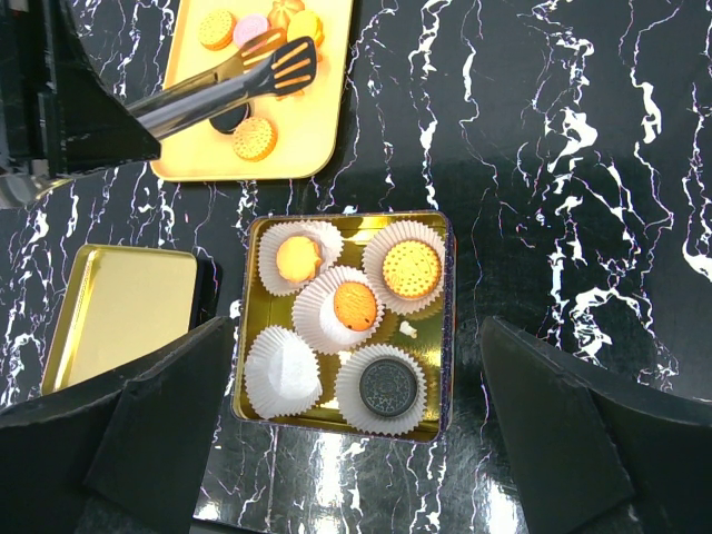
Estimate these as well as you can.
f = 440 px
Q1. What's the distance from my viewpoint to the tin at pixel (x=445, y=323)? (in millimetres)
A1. 310mm

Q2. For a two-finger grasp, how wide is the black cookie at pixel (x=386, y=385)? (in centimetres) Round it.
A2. 5cm

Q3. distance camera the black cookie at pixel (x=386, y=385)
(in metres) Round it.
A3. 0.35m

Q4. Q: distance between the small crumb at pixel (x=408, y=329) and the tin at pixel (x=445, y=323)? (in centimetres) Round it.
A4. 6cm

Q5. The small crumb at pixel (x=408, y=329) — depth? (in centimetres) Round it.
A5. 36cm

